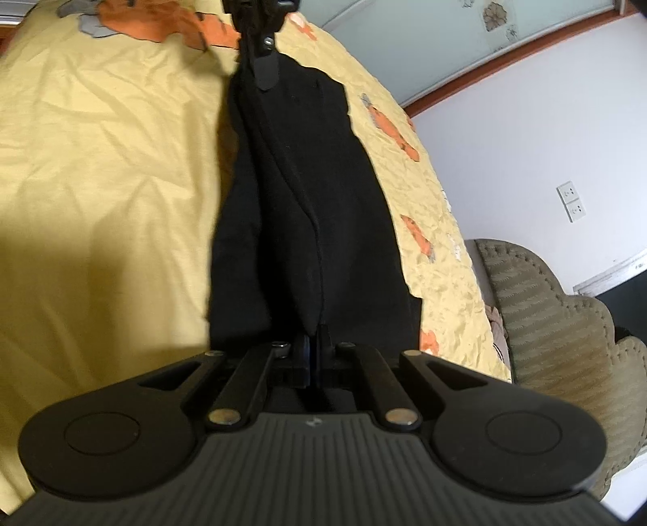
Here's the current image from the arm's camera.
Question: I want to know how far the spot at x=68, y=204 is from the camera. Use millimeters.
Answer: 99 mm

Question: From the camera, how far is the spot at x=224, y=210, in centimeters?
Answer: 15.5 cm

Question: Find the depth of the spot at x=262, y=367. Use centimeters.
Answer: 8.0 cm

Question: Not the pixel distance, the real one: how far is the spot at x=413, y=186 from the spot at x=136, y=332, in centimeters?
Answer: 50.7 cm

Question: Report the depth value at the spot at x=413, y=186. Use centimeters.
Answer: 51.7 cm

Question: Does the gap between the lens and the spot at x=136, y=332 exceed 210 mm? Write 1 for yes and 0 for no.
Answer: 0

